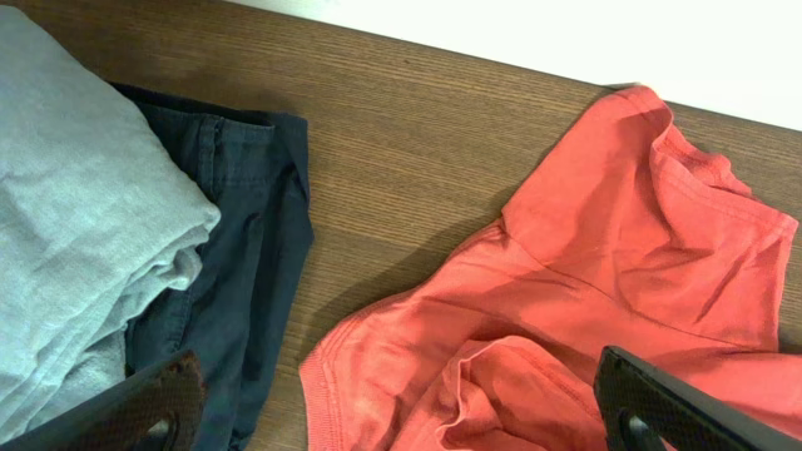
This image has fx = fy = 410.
Tell me the along-axis distance from the gripper's tips to the navy garment at [238, 149]. (in meters) Answer in JSON. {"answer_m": 0.163}
If you want to line up with the navy garment at [238, 149], is it a left or a right move? Answer in JSON. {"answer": "left"}
Given the gripper's current pointing direction, how far ahead of the fingertips is the pale grey garment at [107, 214] in meters? Answer in JSON. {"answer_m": 0.107}
how far is the hand from the orange cloth at [630, 256] at the finger tips
(in meters) Answer in JSON. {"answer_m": 0.250}
what's the side-to-side gap from the fingers to the pale grey garment at [107, 214]
(in meters) Answer in JSON. Use signs: + is left. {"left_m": 0.142}
